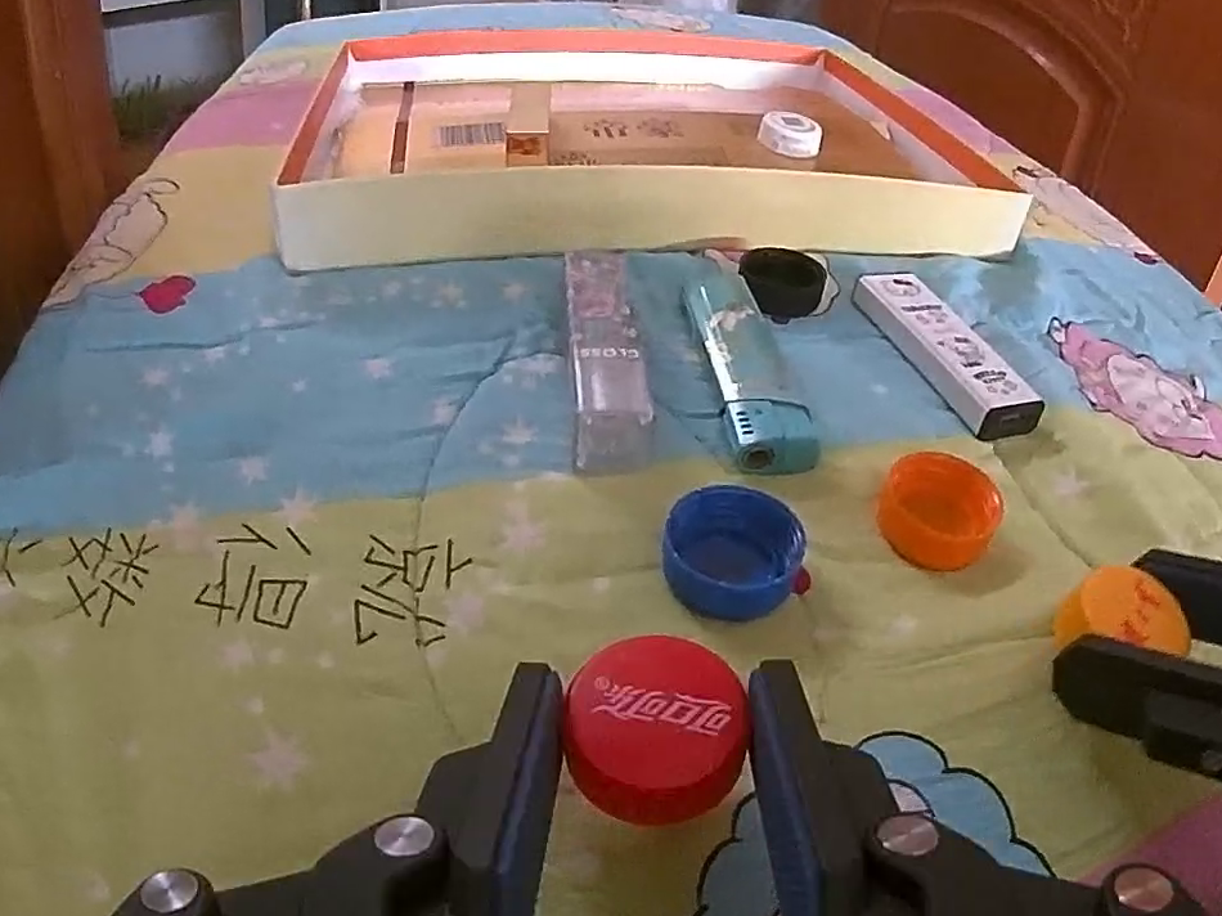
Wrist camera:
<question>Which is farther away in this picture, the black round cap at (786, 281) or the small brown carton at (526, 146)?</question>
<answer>That would be the small brown carton.</answer>
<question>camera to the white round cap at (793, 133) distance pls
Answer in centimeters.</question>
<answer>35 cm from the camera.</answer>
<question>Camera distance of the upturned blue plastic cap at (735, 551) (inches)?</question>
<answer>The upturned blue plastic cap at (735, 551) sits about 7 in away.</answer>
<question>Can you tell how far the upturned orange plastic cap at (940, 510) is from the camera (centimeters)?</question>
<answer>Roughly 19 cm.</answer>
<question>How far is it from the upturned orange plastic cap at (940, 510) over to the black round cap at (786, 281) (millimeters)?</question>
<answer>About 114 mm apart.</answer>
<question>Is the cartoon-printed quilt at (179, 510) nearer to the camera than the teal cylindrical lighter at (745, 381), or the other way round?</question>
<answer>That would be the cartoon-printed quilt.</answer>
